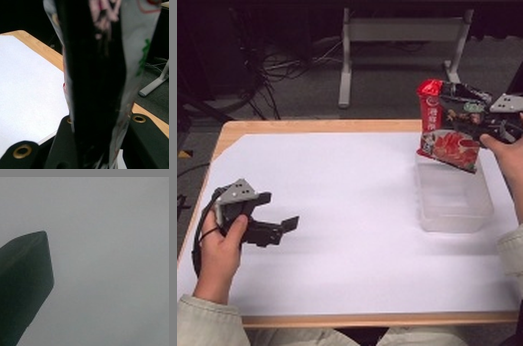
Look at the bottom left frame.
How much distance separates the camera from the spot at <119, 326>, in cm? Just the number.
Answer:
21.3
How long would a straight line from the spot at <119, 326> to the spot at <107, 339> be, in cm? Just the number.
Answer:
1.5
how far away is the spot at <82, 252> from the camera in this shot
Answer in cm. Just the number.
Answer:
26.3
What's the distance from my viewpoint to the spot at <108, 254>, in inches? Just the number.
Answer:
10.2
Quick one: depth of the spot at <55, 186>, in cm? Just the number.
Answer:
32.8
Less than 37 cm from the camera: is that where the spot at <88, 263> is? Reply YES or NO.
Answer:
YES
